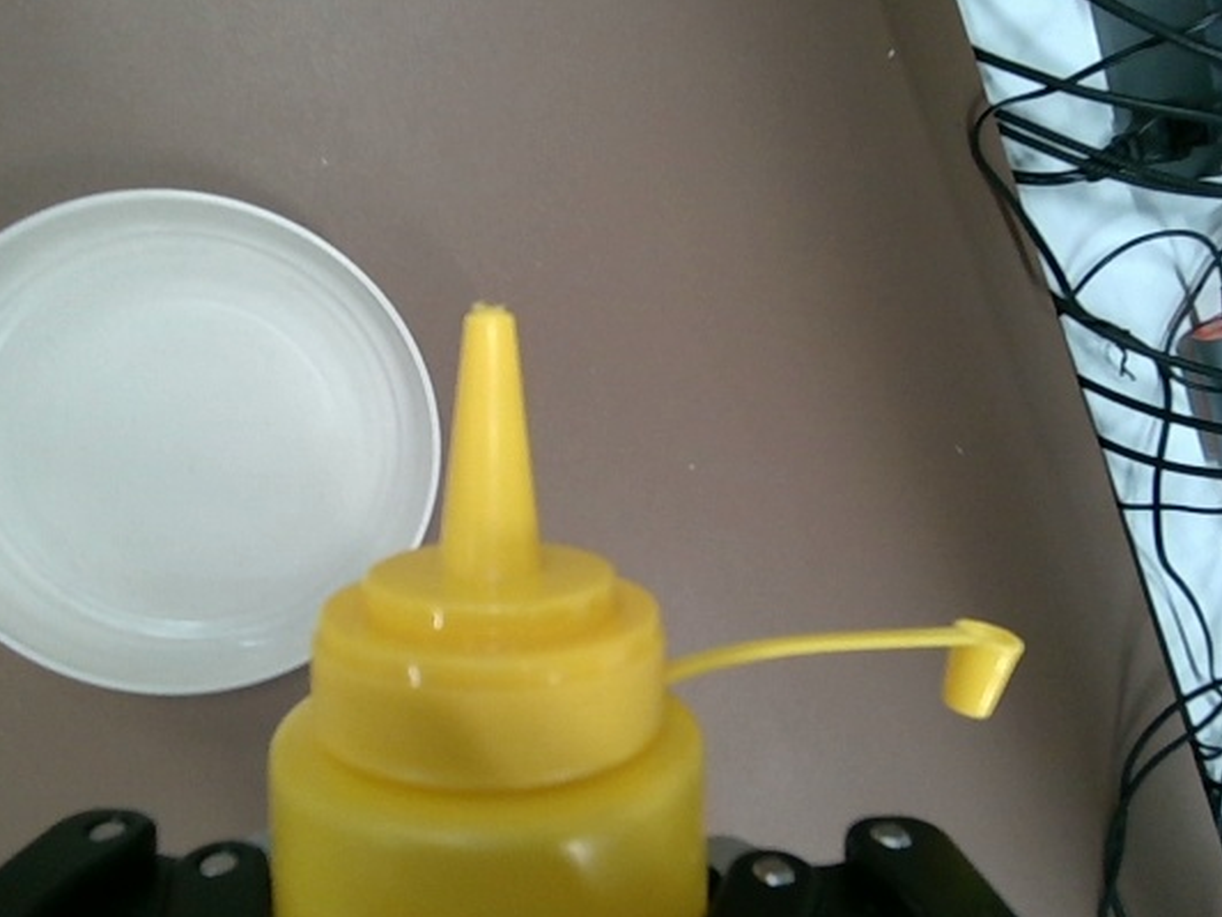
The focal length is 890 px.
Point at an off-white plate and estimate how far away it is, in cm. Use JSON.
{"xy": [164, 435], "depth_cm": 35.7}
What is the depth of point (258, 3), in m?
0.343
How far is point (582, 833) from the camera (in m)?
0.089
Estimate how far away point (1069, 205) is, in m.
0.462
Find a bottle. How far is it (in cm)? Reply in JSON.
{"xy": [485, 768], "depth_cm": 8.9}
